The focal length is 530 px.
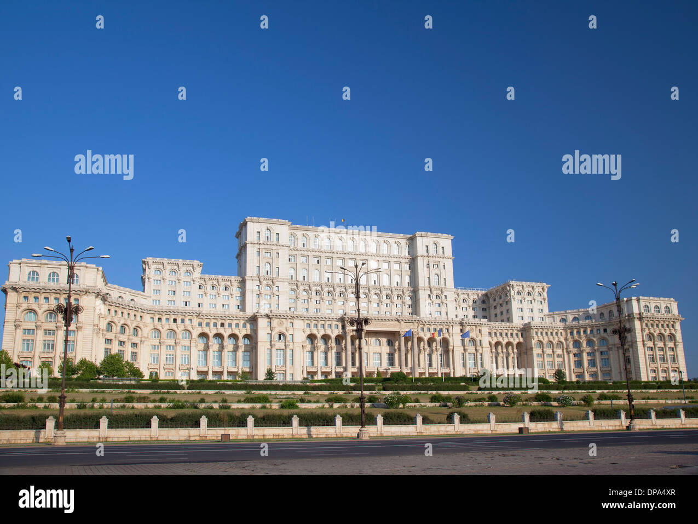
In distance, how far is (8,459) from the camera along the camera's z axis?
69.0 feet

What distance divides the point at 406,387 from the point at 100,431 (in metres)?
45.0

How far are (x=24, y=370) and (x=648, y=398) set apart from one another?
3170 inches

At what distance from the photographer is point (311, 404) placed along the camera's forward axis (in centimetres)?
5408

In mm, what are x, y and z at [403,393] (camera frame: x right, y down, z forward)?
(6845, 16587, 66898)

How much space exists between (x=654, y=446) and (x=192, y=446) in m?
23.4

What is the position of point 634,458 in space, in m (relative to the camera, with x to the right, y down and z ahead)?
(10.97, 7.54, 20.35)

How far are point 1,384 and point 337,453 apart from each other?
5502 cm

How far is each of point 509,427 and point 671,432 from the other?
11.2 meters

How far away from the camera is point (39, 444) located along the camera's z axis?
1233 inches

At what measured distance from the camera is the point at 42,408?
44.3 metres

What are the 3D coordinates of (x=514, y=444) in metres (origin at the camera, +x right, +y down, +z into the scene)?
(9.01, 9.90, 28.78)

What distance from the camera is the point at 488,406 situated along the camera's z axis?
187 ft

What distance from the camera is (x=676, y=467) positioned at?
55.5 ft

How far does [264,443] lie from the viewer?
100 feet

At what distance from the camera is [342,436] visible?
35840mm
